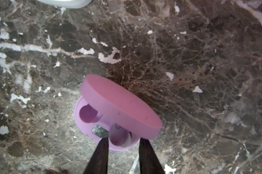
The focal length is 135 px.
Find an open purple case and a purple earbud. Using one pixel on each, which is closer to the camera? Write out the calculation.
Open purple case: at (119, 107), depth ≈ 7.3 cm
Purple earbud: at (118, 135), depth ≈ 10.5 cm
Comparison: 7.3 < 10.5
Closer: open purple case
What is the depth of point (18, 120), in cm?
13.3
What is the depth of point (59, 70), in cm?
12.6
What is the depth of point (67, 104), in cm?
12.9
